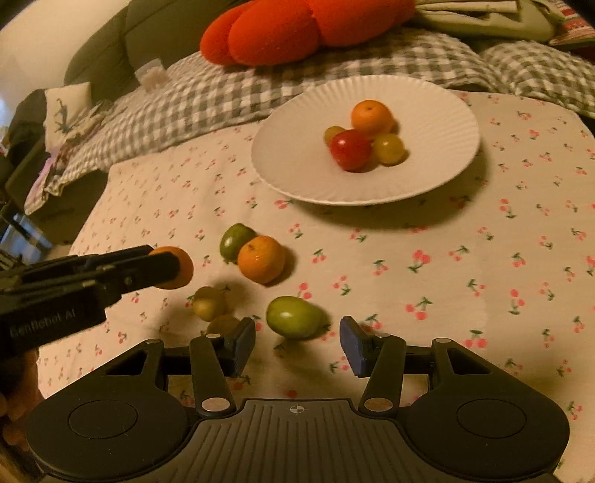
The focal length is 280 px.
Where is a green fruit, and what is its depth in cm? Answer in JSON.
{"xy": [293, 316], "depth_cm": 16.8}
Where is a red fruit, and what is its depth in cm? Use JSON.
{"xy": [349, 148], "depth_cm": 22.2}
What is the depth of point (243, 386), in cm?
17.3
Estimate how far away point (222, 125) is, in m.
0.364
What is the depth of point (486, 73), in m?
0.230
